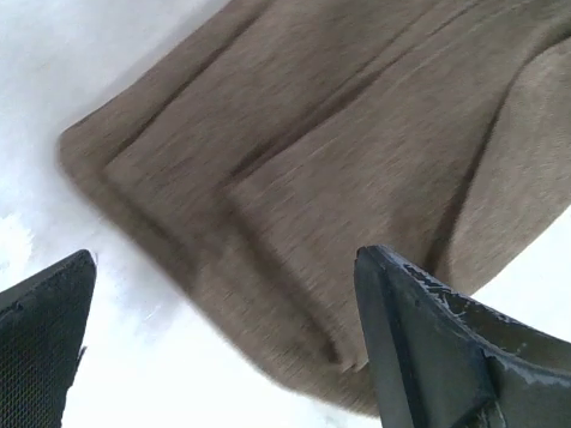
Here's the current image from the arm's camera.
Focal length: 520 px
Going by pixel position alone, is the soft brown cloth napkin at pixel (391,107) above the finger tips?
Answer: yes
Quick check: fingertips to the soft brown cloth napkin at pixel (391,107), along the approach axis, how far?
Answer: 0.076 metres
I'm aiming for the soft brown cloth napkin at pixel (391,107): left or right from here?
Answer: right
